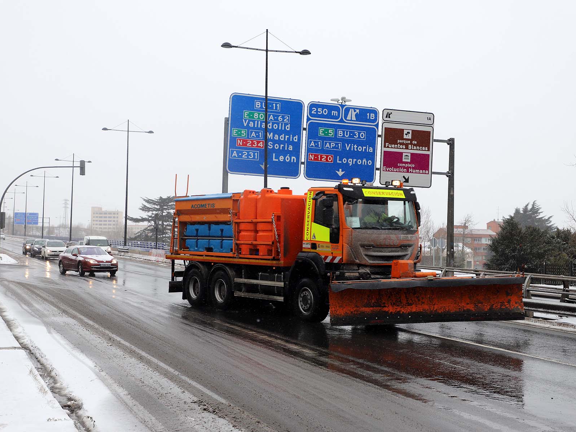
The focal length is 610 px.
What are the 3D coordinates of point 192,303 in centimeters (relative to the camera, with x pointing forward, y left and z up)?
(1624, 257, -235)

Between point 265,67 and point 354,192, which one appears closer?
point 354,192

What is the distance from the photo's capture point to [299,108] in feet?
69.6

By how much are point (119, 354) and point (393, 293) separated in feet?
16.2

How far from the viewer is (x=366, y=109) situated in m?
21.3

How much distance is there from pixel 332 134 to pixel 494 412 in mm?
15704

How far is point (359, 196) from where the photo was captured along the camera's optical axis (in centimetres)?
1242

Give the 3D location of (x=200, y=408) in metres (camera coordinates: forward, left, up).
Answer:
(6.14, 0.89, -1.95)

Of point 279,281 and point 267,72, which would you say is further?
point 267,72

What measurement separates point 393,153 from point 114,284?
11.4 meters

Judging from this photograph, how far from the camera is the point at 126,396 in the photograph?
259 inches

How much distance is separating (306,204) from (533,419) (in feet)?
25.8

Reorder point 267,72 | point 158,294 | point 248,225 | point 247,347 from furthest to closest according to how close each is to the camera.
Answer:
point 267,72, point 158,294, point 248,225, point 247,347

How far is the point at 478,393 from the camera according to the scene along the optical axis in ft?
22.6

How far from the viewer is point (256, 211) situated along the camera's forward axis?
14.3m

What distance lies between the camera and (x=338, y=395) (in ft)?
22.0

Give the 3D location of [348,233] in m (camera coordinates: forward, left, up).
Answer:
(12.14, -1.20, -0.34)

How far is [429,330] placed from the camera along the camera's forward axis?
12447 millimetres

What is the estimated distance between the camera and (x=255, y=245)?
558 inches

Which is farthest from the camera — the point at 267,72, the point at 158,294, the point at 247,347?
the point at 267,72

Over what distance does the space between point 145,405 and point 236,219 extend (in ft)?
28.9

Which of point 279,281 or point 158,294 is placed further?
point 158,294

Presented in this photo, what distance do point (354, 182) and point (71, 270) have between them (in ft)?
69.1
